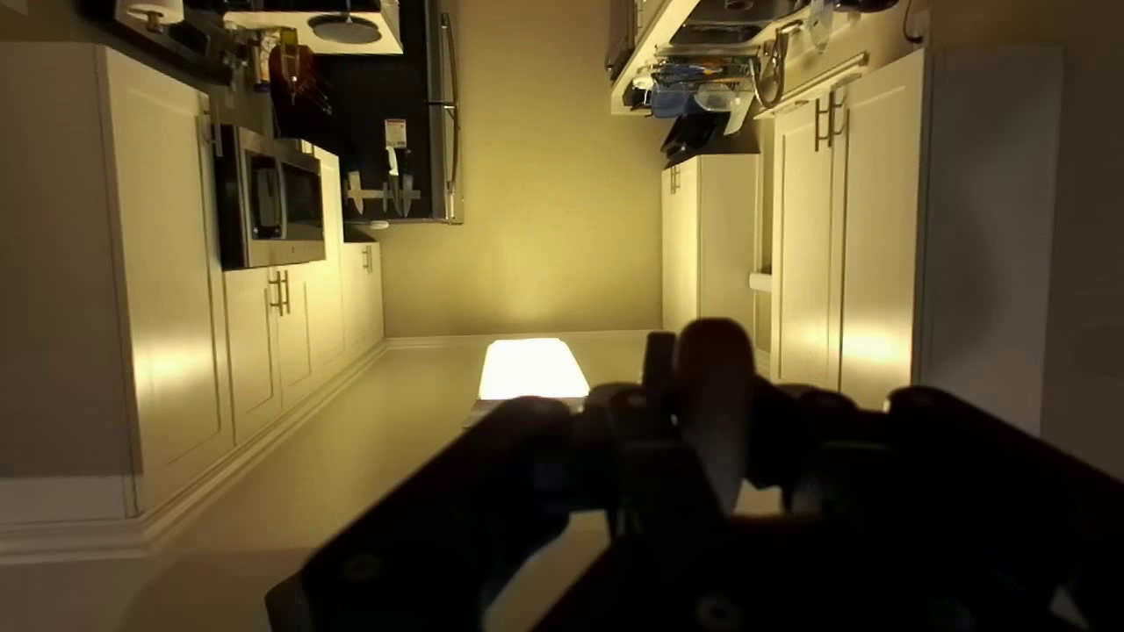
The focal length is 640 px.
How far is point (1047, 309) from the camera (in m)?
1.690
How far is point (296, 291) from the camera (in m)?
2.401
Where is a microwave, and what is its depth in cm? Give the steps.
Pixel: (267, 174)
Edge pixels: (264, 137), (274, 264)
Span in pixels = sqrt((274 - 264)**2 + (264 - 137)**2) = 127 px
Real span ~ 39.7 cm
Distance from the camera = focal length * real span / span in pixels = 640 * 39.7 / 127 = 200.1 cm
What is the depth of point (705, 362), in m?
0.131
